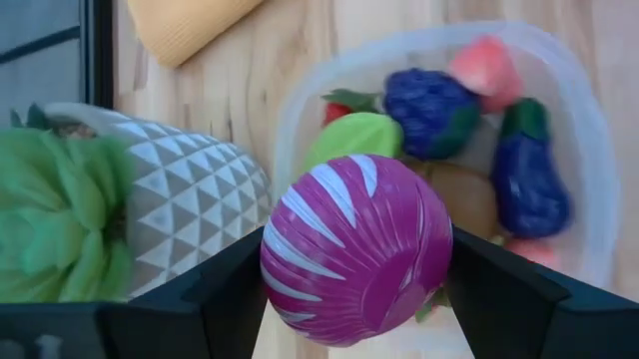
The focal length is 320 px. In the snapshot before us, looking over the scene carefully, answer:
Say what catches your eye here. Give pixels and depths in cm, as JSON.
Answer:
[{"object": "container", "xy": [590, 199], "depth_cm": 18.0}, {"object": "patterned pot", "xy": [190, 203], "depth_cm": 16.9}]

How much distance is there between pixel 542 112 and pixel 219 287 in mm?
180

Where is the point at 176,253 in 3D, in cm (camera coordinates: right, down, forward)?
(-7.3, 3.5, 16.0)

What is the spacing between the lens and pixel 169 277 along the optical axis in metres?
0.159

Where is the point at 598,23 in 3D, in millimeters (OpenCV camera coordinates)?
(156, -90, 181)

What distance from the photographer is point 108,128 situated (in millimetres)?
147

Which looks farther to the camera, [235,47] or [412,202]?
[235,47]

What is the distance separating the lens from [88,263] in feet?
0.416

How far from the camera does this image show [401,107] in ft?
0.568

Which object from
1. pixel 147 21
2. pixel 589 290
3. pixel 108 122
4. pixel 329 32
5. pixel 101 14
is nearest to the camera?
pixel 589 290

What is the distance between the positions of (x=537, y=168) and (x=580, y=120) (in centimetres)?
5.2

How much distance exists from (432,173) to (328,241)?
109mm

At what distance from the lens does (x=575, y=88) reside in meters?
0.184

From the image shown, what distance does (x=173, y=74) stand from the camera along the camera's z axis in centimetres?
30.7

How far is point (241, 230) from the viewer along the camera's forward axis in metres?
0.202

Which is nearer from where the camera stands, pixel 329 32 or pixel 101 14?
pixel 329 32

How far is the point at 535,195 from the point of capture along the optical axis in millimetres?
161

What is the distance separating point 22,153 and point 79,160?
0.024m
